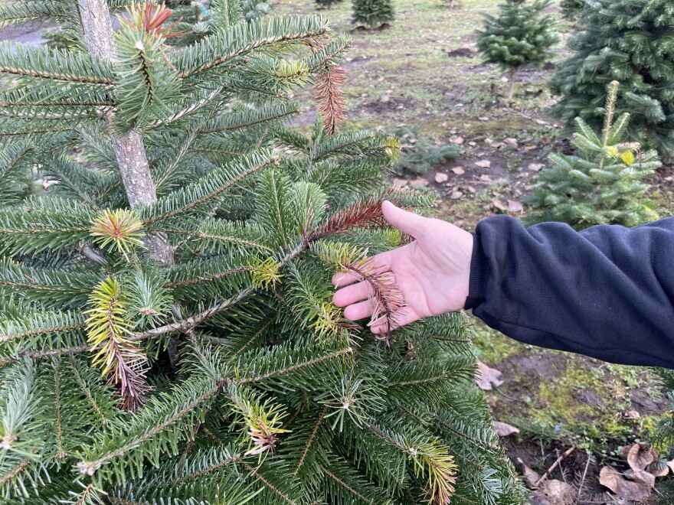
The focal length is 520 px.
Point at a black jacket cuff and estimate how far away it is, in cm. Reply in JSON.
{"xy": [477, 275], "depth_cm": 65.4}
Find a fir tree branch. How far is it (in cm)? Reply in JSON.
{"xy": [149, 433], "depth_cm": 44.9}
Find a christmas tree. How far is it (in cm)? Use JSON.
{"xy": [597, 177], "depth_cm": 140.6}
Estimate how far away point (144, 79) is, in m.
0.425
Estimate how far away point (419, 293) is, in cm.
69.7
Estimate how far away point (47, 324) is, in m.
0.485
